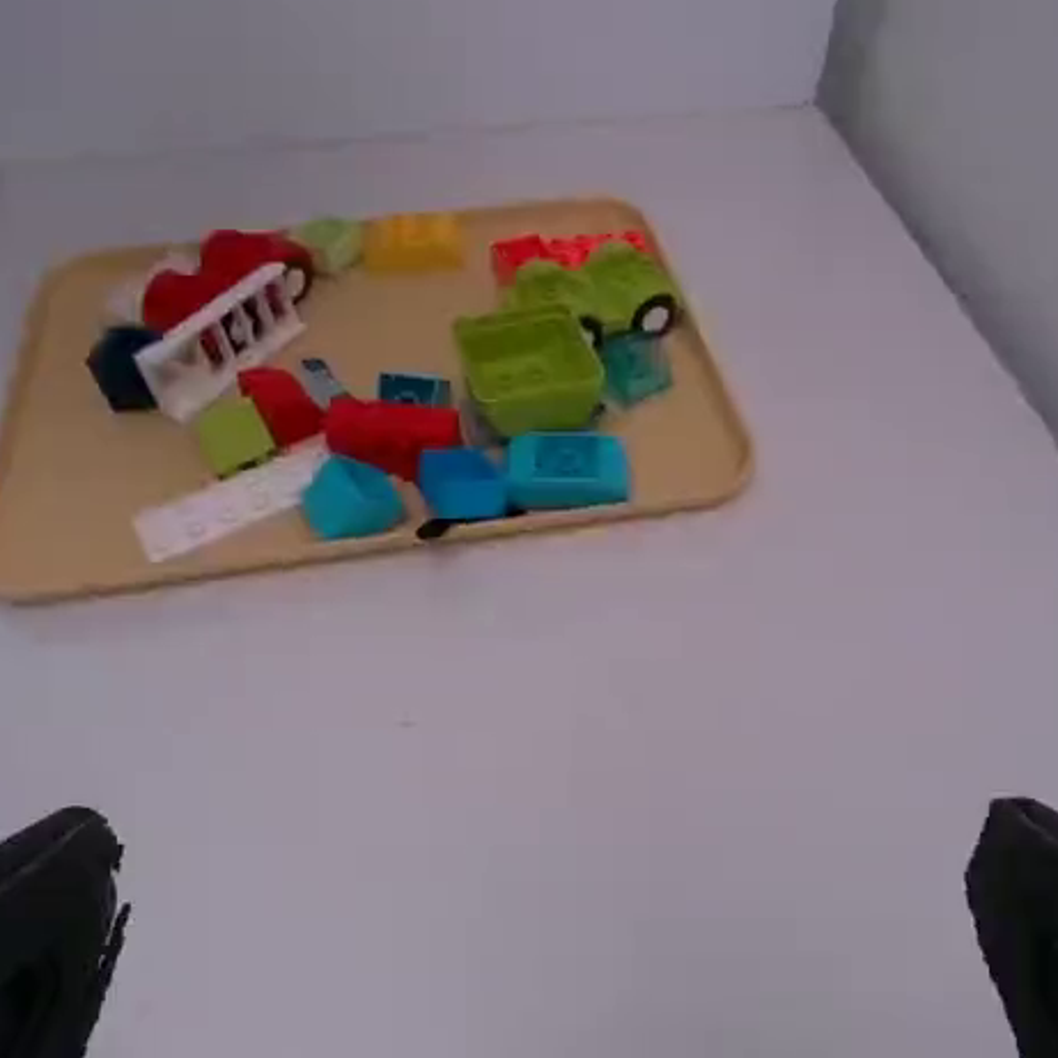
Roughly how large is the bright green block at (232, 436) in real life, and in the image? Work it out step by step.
Real size ≈ 3.6 cm
Edges: (216, 403), (247, 467)
Apparent size = sqrt((247 - 216)^2 + (467 - 403)^2) = 71 px
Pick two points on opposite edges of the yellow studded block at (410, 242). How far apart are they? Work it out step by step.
Real size ≈ 5.9 cm
Edges: (366, 242), (462, 242)
Apparent size = 462 - 366 = 96 px
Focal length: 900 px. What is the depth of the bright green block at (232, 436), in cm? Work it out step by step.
Depth = focal length * real size / apparent size = 900 * 3.6 / 71 = 45.6 cm
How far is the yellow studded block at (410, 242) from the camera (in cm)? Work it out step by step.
Depth = focal length * real size / apparent size = 900 * 5.9 / 96 = 55.3 cm
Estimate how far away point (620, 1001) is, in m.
0.303
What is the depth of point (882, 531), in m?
0.434
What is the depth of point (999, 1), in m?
0.515
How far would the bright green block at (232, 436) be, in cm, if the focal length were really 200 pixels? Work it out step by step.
Depth = focal length * real size / apparent size = 200 * 3.6 / 71 = 10.1 cm
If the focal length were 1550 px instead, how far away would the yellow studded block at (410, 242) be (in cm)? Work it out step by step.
Depth = focal length * real size / apparent size = 1550 * 5.9 / 96 = 95.3 cm
